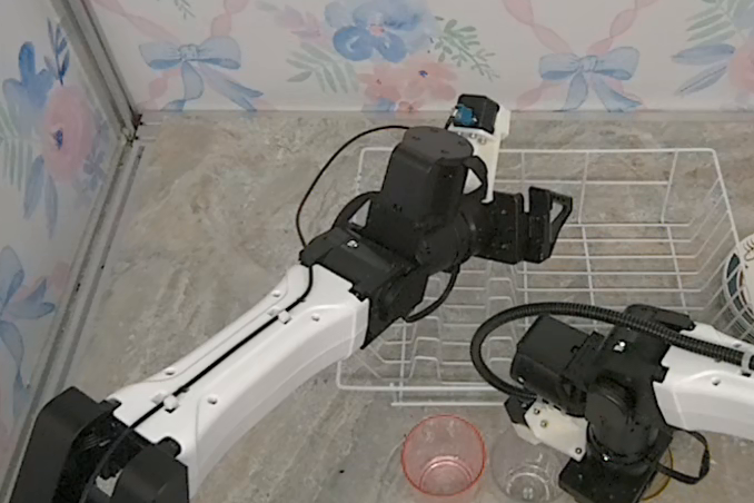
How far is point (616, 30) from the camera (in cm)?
115.7
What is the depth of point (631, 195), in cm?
114.2
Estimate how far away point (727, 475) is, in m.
0.90
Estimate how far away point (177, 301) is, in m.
1.03
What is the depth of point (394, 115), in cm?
125.4
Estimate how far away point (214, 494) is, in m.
0.88
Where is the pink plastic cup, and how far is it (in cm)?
(443, 454), 90.1 cm
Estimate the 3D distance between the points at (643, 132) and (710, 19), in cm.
18.4
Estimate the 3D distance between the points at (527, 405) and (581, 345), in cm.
12.1
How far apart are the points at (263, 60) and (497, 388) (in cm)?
65.6
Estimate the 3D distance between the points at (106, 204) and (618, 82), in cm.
76.4
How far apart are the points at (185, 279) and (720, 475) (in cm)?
68.2
